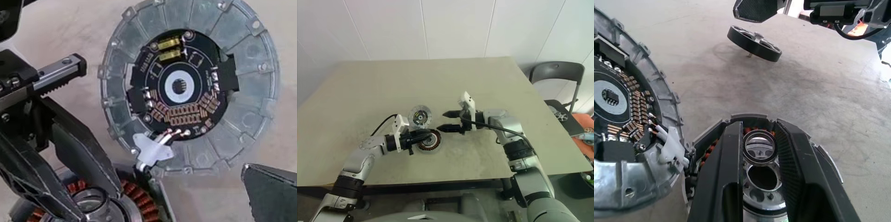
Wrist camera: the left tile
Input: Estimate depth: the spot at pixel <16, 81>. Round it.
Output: I'd estimate 7 in.
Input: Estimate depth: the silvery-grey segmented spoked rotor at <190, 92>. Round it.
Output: I'd estimate 7 in.
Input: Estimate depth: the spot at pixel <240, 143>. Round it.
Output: I'd estimate 7 in.
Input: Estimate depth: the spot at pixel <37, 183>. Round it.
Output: I'd estimate 6 in.
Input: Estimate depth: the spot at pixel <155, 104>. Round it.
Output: I'd estimate 7 in.
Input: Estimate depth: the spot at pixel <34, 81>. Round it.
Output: I'd estimate 7 in.
